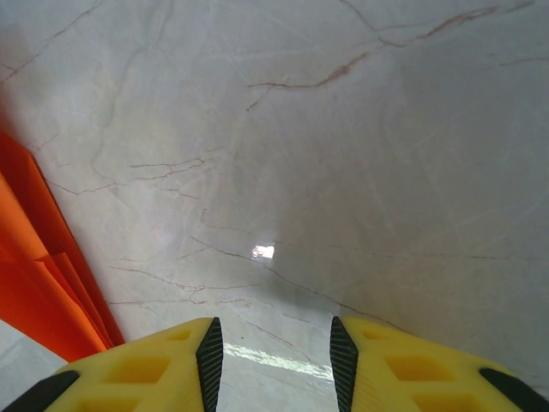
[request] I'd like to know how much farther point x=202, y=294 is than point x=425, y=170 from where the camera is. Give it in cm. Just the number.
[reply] 4.6
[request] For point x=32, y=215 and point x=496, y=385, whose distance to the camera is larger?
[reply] point x=32, y=215
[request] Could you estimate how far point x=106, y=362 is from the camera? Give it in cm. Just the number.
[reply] 6.6
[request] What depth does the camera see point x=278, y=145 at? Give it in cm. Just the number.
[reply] 8.7
